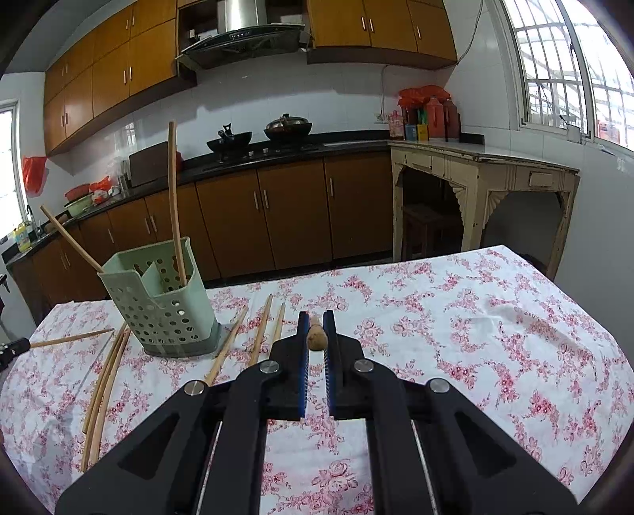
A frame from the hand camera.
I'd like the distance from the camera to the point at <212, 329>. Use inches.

11.8 in.

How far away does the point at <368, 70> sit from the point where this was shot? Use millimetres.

1507 mm.

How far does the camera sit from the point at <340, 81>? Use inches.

60.7 in.

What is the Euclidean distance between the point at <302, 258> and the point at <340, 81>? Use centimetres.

139.9 cm.

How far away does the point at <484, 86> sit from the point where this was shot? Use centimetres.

105.8 cm.

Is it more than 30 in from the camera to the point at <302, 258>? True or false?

True.

